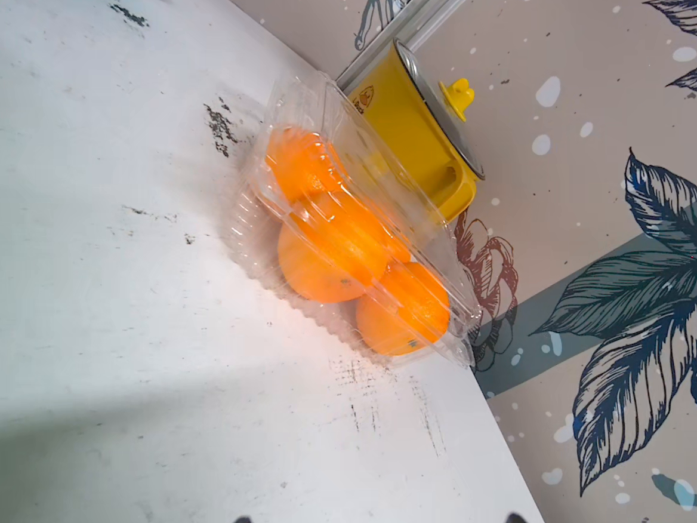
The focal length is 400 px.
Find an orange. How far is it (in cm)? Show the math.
Pixel: (396, 331)
Edge pixels: (371, 348), (437, 279)
Apparent span = √((437 − 371)² + (348 − 279)²) = 95 px
Actual span ≈ 7.3 cm
Distance = focal length × actual span ÷ apparent span = 400 × 7.3 ÷ 95 = 30.7 cm
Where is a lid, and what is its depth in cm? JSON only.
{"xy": [444, 114], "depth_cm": 40.0}
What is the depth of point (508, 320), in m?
0.541
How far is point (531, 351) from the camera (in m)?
0.524
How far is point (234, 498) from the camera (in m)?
0.183
